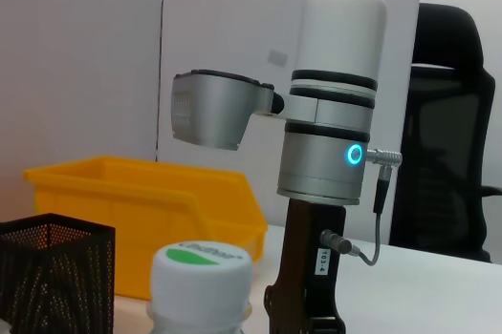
**Question:** If I flick the pen holder near (55, 257) sideways toward whichever left-or-right border of the image is closest, does it go left or right?
a) right
b) left
**Answer:** b)

**Question:** Say the pen holder near (55, 257) is blown leftward. Does it drift toward the edge or the middle of the image?
a) the edge
b) the middle
**Answer:** a)

